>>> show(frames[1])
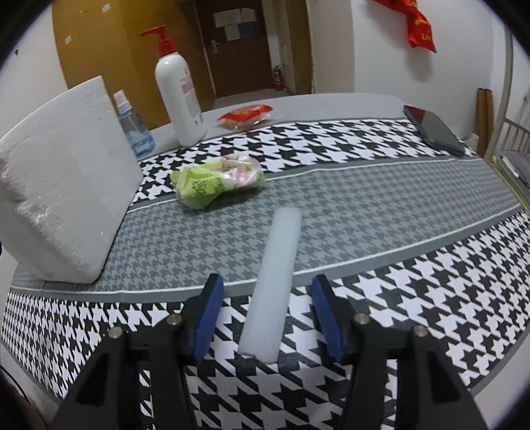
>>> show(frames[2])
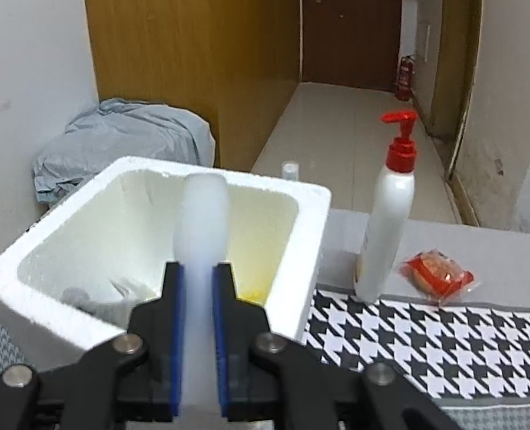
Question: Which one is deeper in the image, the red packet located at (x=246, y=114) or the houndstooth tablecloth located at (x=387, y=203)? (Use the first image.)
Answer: The red packet

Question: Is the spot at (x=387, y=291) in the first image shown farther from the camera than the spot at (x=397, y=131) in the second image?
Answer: No

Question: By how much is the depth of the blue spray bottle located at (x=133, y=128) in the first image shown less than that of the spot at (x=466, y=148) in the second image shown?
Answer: 1.538 meters

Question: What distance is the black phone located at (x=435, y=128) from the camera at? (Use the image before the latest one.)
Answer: 0.239 meters

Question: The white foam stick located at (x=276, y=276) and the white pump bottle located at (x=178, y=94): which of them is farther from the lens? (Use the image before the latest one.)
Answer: The white pump bottle

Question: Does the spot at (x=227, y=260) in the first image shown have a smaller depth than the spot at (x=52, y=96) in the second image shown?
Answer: Yes

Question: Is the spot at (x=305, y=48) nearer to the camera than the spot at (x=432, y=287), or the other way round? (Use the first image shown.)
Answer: The spot at (x=432, y=287)

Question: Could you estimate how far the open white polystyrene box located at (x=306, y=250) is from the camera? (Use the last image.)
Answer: 0.204 meters

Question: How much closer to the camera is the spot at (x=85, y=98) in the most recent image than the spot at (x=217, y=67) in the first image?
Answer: 1.492 meters

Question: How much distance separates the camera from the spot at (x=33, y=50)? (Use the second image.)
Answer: 1.019 meters

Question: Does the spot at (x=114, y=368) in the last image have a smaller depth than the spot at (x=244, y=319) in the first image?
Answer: Yes

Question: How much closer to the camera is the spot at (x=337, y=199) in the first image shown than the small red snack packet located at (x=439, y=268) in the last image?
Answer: 0.215 meters

